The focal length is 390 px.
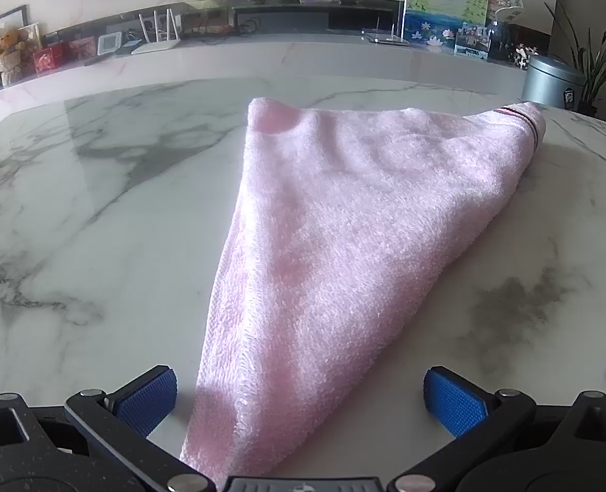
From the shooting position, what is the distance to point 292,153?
27.0 centimetres

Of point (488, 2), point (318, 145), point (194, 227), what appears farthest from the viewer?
point (488, 2)

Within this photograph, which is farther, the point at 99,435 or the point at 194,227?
the point at 194,227

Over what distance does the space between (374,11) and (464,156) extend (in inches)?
63.05

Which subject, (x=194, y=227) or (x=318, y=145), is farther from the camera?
(x=318, y=145)

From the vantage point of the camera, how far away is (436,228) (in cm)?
17.6

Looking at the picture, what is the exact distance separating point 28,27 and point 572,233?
224.5cm

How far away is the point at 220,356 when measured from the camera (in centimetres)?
14.7

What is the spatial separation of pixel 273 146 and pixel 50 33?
1959 mm

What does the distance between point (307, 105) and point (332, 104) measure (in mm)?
29

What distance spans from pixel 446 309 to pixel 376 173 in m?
0.10

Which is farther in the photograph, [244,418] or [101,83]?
[101,83]

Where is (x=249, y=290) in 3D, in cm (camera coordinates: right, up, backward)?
(-2.2, -1.8, -15.9)

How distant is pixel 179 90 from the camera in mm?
486

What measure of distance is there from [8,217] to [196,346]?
229 mm

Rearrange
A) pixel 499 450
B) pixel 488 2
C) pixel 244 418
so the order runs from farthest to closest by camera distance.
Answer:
1. pixel 488 2
2. pixel 244 418
3. pixel 499 450

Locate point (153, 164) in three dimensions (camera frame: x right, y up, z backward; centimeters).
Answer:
(-12.6, 7.1, -30.7)

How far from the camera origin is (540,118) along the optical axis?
1.118 feet

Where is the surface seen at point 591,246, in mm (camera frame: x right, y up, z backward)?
(214, 5, -231)

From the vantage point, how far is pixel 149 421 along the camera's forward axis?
0.366 feet

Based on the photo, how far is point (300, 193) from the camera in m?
0.22

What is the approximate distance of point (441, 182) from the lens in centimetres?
23.2

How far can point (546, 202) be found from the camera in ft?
0.90
